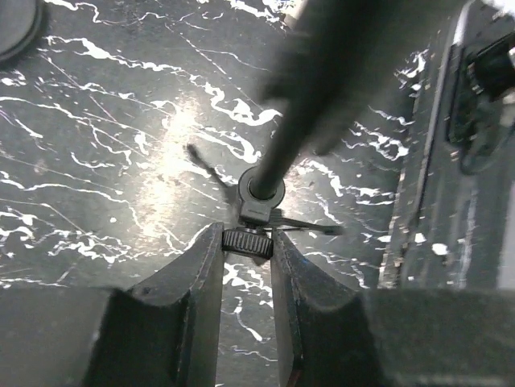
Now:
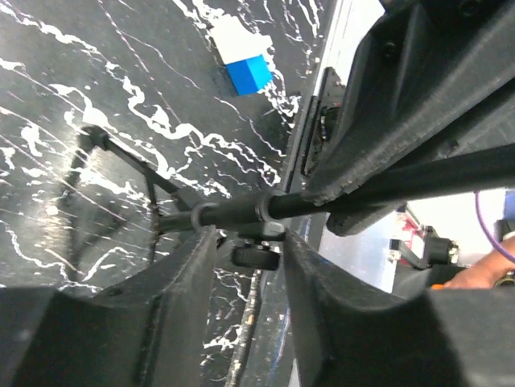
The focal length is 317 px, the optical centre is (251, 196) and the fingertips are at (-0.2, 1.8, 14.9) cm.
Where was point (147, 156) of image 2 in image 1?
[233, 143]
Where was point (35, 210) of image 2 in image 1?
[146, 193]
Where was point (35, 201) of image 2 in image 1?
[146, 186]
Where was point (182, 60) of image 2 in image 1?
[257, 55]
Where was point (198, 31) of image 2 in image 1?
[271, 25]
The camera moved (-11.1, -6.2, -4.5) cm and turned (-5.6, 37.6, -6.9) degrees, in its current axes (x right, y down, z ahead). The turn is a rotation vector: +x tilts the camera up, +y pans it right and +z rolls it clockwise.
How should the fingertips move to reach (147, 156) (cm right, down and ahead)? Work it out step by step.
Same point in image 1: (233, 143)
Lens distortion: small
With the camera's turn undone = (233, 143) rotated by (5.6, -37.6, 6.9) degrees = (-14, 69)
Disparity in x = -14 - 147 = -161 px
Pixels from centre = -14 - 251 = -265 px
Depth = (focal length * move right - pixels from centre * move ahead) / disparity = (317 * (-11.1) - (-265) * (-4.5)) / (-161) = (-3518.7 - 1192.5) / (-161) = -4711.2 / (-161) = 29.3 cm
Right of the camera = (x - centre x) * depth / focal length = (147 - 251) * 29.3 / 317 = -9.6 cm
Down from the camera = (y - centre y) * depth / focal length = (156 - 196) * 29.3 / 317 = -3.7 cm
From the fingertips = (right, down, depth) - fingertips = (-9.6, -3.7, 29.3) - (-0.2, 1.8, 14.9) = (-9.4, -5.5, 14.4) cm
Would the fingertips close on that exact spot? no
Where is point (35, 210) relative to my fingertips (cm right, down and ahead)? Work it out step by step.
Same point in image 1: (146, 193)
Lens distortion: small
With the camera's turn undone = (146, 193) rotated by (5.6, -37.6, 6.9) degrees = (-216, 107)
Disparity in x = -216 - 35 = -251 px
Pixels from centre = -216 - 251 = -467 px
Depth = (focal length * move right - pixels from centre * move ahead) / disparity = (317 * (-11.1) - (-467) * (-4.5)) / (-251) = (-3518.7 - 2101.5) / (-251) = -5620.2 / (-251) = 22.4 cm
Right of the camera ~ -15.6 cm
Down from the camera ~ 1.1 cm
From the fingertips = (right, down, depth) - fingertips = (-15.6, 1.1, 22.4) - (-0.2, 1.8, 14.9) = (-15.4, -0.7, 7.5) cm
Would the fingertips close on that exact spot? no
